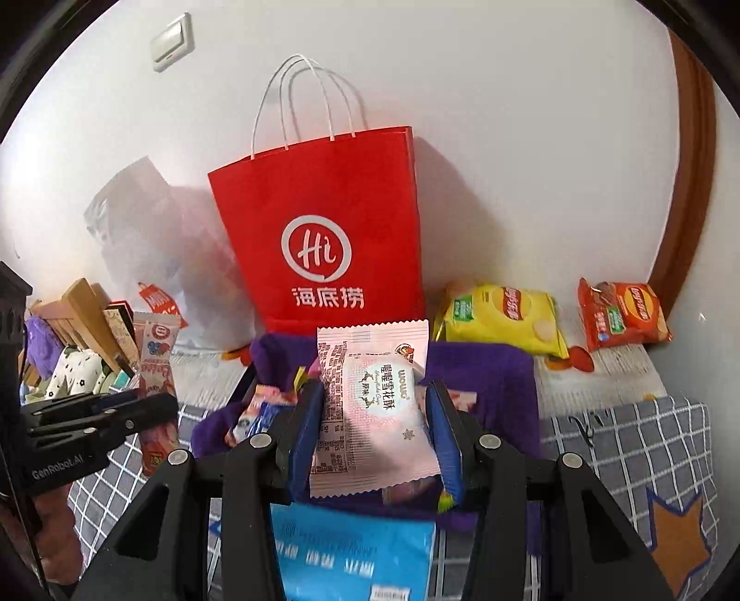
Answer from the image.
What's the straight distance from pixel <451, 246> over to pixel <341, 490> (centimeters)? 36.3
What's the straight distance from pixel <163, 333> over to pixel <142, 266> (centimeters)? 22.8
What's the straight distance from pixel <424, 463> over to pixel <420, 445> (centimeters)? 0.7
